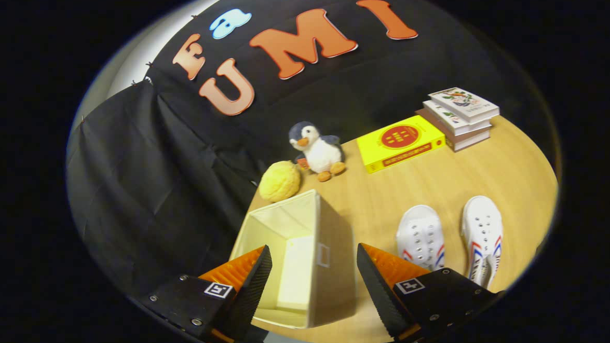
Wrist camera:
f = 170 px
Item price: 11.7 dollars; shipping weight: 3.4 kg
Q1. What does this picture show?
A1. A gripper's two jaws reach toward a table holding an open cream bin, a plush penguin, a yellow ball-like object, a yellow box, a stack of books or boxes and a pair of white shoes, with colorful letters on a black backdrop.

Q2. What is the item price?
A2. The item price is 11.7 dollars.

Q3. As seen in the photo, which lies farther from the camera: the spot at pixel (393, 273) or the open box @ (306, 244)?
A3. open box @ (306, 244)

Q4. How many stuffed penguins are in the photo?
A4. Just one.

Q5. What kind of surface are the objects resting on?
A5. A light wooden tabletop.

